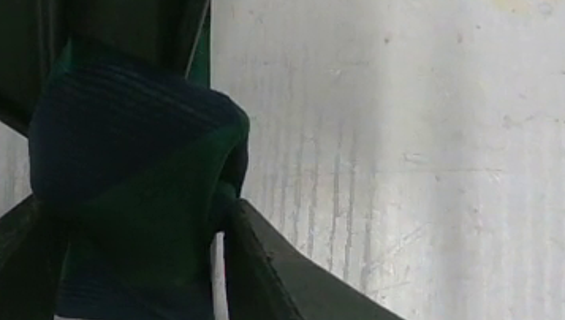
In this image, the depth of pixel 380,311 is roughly 9.0cm.
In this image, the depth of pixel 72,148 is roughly 11.7cm.
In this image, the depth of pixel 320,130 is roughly 17.3cm.
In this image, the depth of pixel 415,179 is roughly 17.7cm.
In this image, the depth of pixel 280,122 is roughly 17.0cm.
